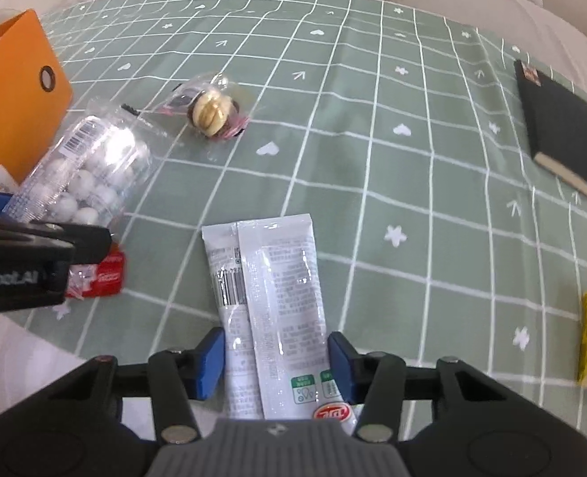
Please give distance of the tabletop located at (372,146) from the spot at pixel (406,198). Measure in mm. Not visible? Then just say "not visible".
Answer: 49
